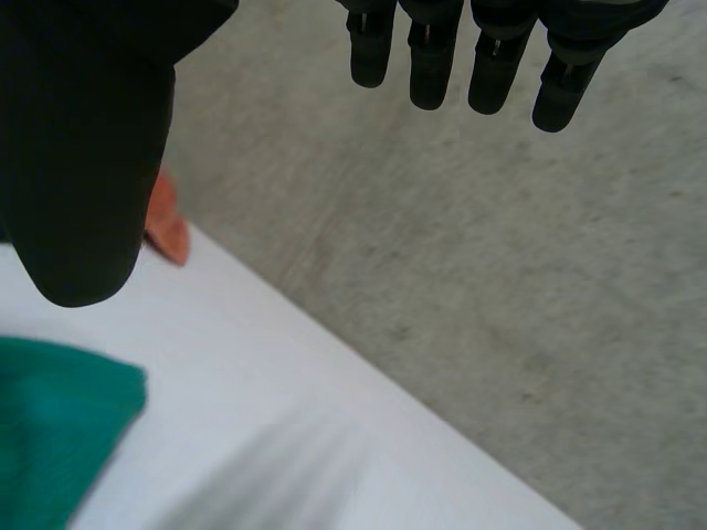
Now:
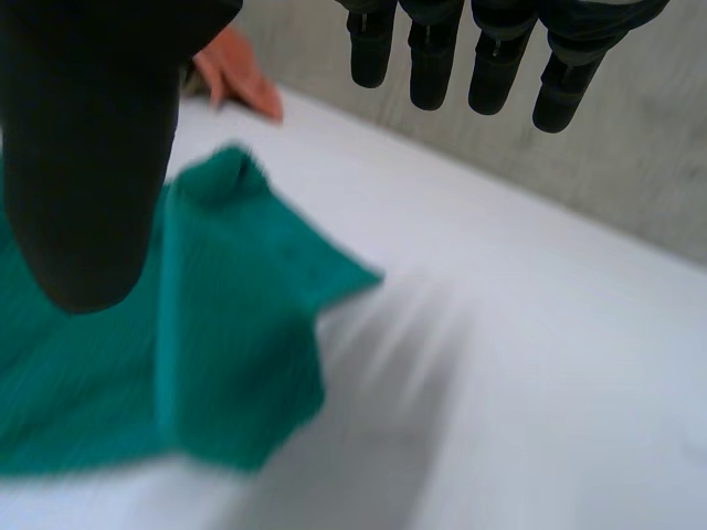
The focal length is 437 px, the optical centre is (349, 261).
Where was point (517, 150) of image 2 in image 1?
[390, 341]
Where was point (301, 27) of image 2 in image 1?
[229, 186]
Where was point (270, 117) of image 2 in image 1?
[172, 260]
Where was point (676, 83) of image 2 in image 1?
[514, 320]
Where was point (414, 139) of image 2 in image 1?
[305, 308]
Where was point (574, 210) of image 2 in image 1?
[430, 406]
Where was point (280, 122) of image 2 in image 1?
[180, 266]
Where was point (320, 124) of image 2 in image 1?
[220, 275]
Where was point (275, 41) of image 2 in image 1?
[204, 190]
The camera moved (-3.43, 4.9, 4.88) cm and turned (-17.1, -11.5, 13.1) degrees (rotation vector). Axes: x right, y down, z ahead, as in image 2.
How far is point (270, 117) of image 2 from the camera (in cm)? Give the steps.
Same point in image 1: (172, 260)
Lens distortion: small
With the camera's turn undone = (172, 260) rotated by (17.1, 11.5, -13.1) degrees = (253, 161)
Shift in y = 161 − 117 = 44 px
Pixels from centre = 161 − 261 = -100 px
Depth = (focal length × move down − pixels from centre × move ahead) ÷ shift = (437 × 4.9 − (-100) × 4.88) ÷ 44 = (2141.3 − (-488)) ÷ 44 = 2629.3 ÷ 44 = 59.8 cm
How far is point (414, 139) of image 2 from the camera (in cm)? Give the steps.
Same point in image 1: (305, 308)
Lens distortion: small
With the camera's turn undone = (305, 308) rotated by (17.1, 11.5, -13.1) degrees = (390, 176)
Shift in y = 176 − 139 = 37 px
Pixels from centre = 176 − 261 = -85 px
Depth = (focal length × move down − pixels from centre × move ahead) ÷ shift = (437 × 4.9 − (-85) × 4.88) ÷ 37 = (2141.3 − (-414.8)) ÷ 37 = 2556.1 ÷ 37 = 69.1 cm
